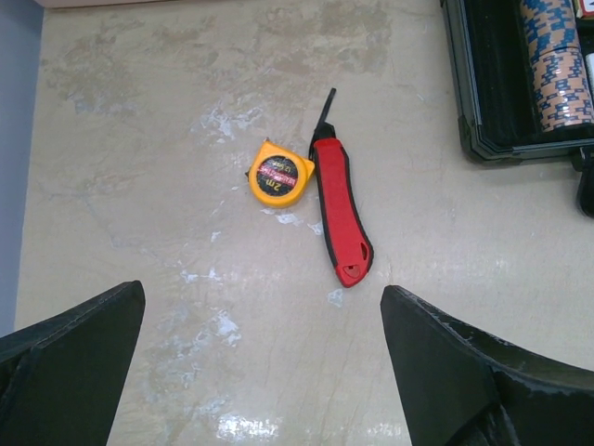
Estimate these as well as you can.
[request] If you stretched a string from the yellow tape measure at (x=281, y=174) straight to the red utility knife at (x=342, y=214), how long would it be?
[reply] About 0.069 meters
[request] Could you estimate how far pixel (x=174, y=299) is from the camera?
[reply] About 0.398 meters
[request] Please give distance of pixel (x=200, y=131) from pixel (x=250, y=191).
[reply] About 0.085 meters
